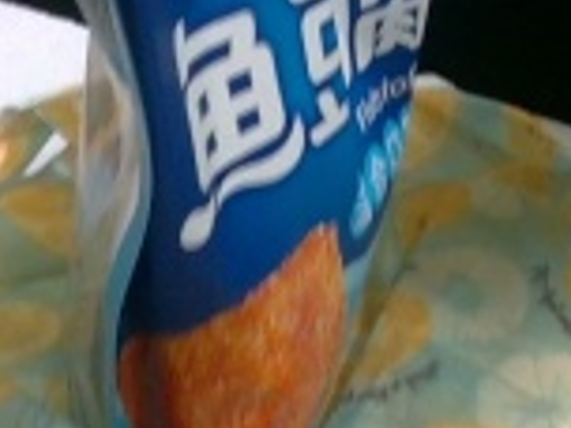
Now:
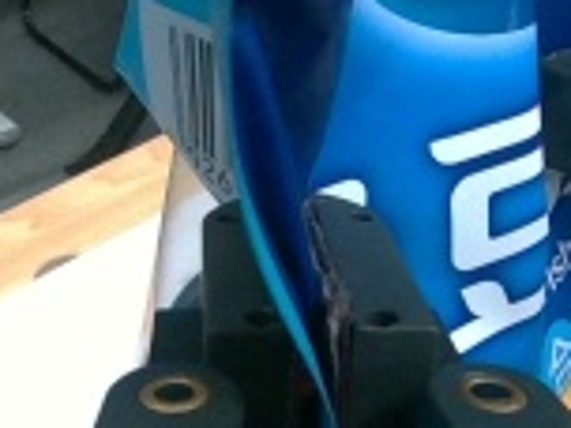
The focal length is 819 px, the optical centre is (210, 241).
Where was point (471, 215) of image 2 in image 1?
moved
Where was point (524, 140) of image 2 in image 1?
moved
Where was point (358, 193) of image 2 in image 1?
moved
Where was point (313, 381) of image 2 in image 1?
moved
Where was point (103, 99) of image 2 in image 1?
out of view
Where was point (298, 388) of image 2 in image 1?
moved
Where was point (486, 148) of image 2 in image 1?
moved
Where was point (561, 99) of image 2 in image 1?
moved
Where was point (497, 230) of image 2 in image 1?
moved
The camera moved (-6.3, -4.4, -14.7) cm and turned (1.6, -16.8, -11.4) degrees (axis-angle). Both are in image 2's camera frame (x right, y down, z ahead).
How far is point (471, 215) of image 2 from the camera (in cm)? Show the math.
Match in image 1: it moved, so can't triangulate
Estimated depth ≈ 10.6 cm
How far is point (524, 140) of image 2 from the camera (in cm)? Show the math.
Match in image 1: it moved, so can't triangulate
Estimated depth ≈ 10.3 cm
